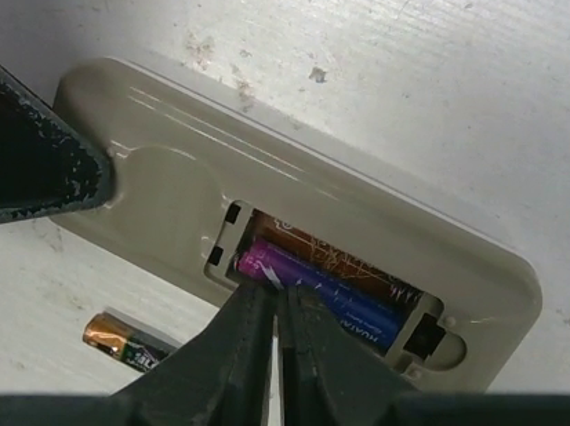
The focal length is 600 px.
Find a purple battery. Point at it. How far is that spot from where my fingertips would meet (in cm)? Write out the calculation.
Where the fingertips would meet: at (273, 291), depth ≈ 14.9 cm
Purple battery: at (365, 316), depth ≈ 14.7 cm
Forward = object depth − fingertip depth = 14.7 − 14.9 = -0.2 cm
Right of the fingertips ≈ 2.2 cm
Down from the fingertips ≈ 0.6 cm
Straight-line distance = √(forward² + right² + down²) = √((-0.2)² + 2.2² + 0.6²) = 2.3 cm
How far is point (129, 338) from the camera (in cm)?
18.1
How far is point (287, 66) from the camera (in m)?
0.16
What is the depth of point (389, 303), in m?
0.15
